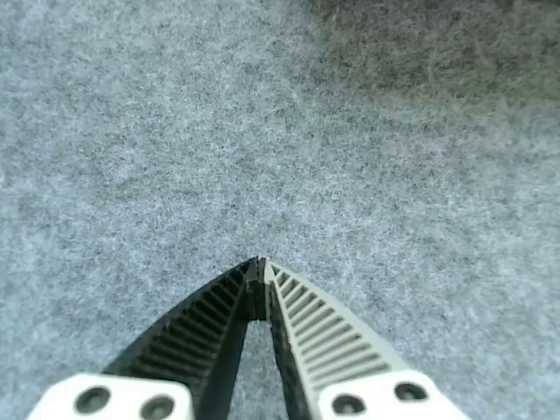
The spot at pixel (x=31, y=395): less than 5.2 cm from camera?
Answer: no
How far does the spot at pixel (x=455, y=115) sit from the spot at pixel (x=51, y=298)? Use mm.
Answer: 141 mm
